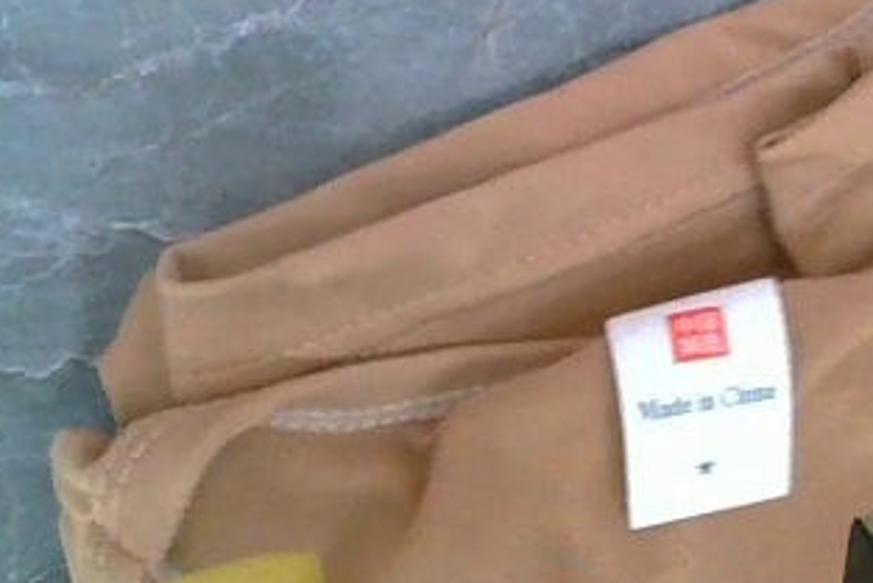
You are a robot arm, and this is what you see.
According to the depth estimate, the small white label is sixteen centimetres from the camera.
